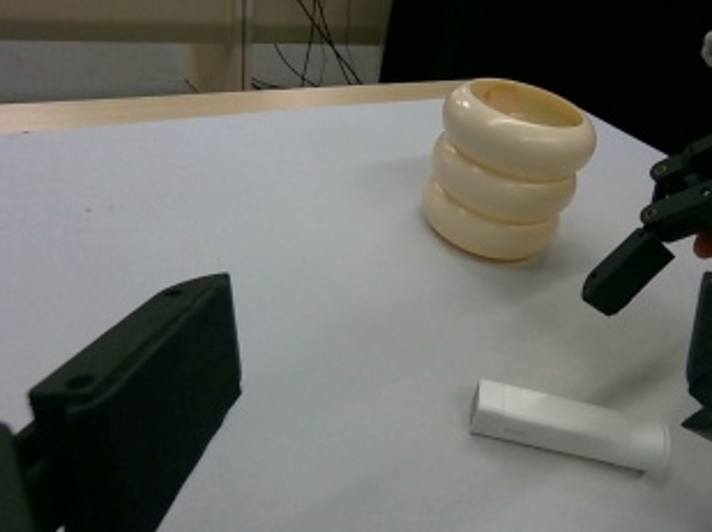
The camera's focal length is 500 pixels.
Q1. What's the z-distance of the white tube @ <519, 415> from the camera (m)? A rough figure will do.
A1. about 0.23 meters

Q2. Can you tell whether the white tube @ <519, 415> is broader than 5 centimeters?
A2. no

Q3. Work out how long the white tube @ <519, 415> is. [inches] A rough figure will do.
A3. about 4 inches

